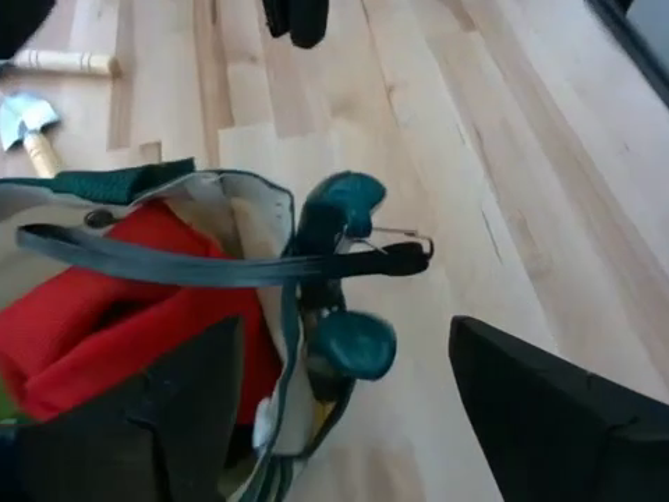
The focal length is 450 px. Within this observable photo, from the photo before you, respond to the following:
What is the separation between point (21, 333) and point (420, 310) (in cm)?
19.8

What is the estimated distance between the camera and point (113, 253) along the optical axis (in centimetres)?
11.8

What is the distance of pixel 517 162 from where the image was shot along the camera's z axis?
31.1 cm

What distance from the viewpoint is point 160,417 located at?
60 mm

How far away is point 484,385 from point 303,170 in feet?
0.802

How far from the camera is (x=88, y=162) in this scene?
0.327m

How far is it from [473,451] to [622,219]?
0.172 meters

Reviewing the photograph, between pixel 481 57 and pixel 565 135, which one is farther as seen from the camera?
pixel 481 57

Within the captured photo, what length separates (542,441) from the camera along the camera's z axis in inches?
2.87

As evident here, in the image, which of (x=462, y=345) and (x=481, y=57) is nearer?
(x=462, y=345)

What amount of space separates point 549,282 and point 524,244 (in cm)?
2.7

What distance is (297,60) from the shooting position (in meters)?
0.370

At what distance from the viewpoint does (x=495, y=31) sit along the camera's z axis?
0.376 meters

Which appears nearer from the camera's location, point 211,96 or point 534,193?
point 534,193

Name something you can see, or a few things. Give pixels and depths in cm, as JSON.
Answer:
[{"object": "dark green loop handles", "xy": [179, 262], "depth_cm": 11.2}]

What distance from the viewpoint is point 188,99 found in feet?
1.163

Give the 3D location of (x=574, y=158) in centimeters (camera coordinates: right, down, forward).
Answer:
(16.1, -6.2, 31.1)

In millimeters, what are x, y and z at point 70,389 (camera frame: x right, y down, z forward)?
(-71, 38, 117)
